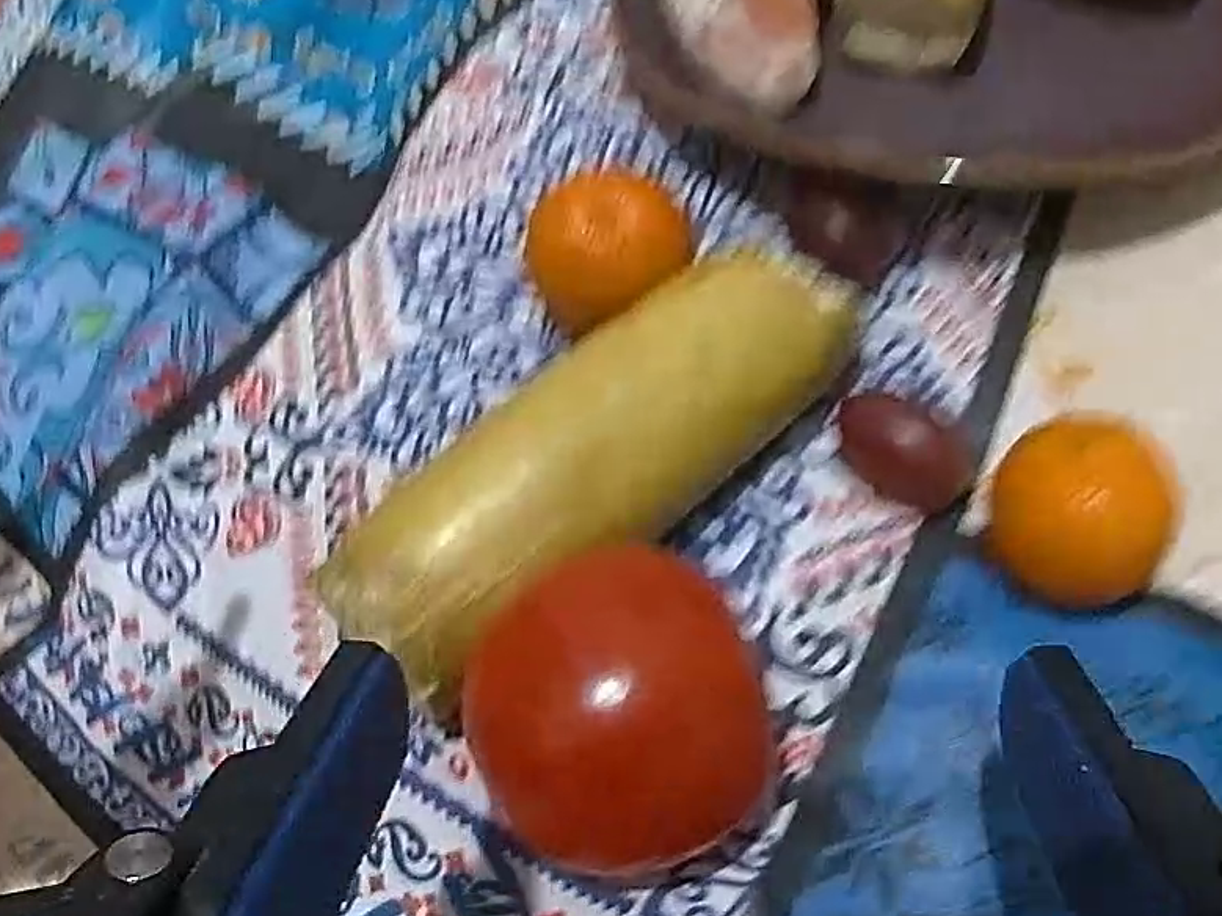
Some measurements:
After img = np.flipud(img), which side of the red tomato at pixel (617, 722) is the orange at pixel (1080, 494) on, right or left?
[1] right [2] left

1

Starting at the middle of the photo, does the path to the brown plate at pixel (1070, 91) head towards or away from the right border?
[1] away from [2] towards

2

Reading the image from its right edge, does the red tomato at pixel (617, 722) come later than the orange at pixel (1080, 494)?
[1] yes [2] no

1

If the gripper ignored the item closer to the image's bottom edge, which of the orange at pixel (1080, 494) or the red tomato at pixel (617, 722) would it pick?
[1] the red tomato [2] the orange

2

